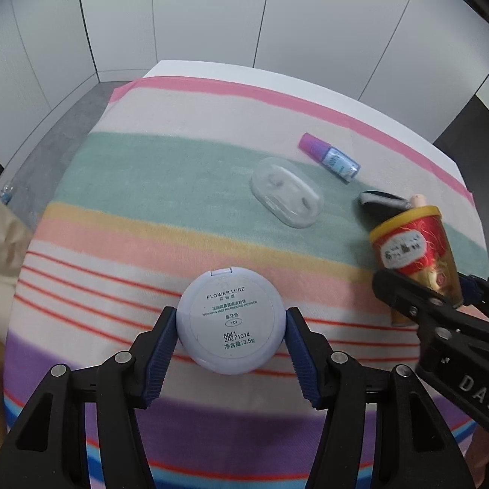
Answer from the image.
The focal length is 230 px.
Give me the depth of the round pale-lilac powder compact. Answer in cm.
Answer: 10.6
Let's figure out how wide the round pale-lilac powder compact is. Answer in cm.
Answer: 5.5
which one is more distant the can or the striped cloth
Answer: striped cloth
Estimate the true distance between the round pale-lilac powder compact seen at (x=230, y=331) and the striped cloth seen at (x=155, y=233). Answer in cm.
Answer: 8.1
